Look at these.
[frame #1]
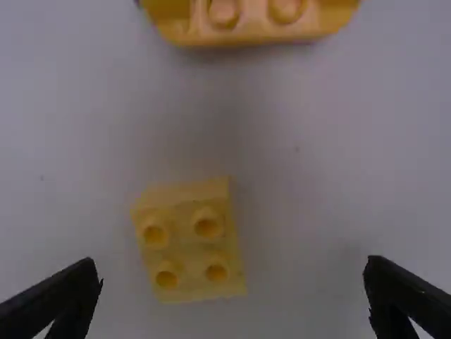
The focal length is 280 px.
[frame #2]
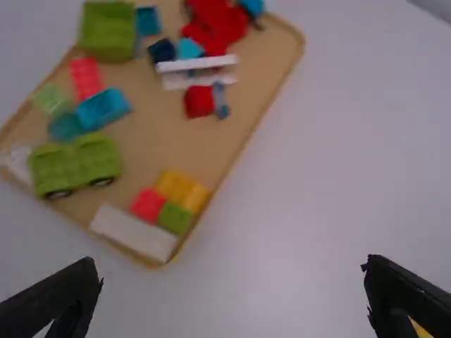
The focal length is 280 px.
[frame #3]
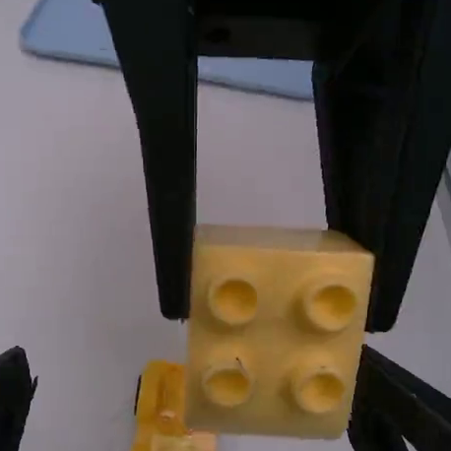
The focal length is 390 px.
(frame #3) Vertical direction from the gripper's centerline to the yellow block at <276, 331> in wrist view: up
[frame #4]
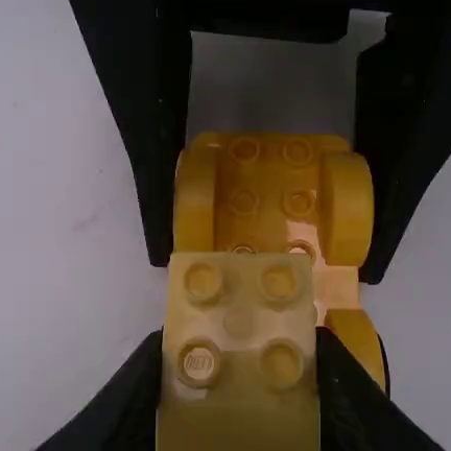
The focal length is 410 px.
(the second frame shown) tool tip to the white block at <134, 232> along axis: 18 cm
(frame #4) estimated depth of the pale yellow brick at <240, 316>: 9 cm
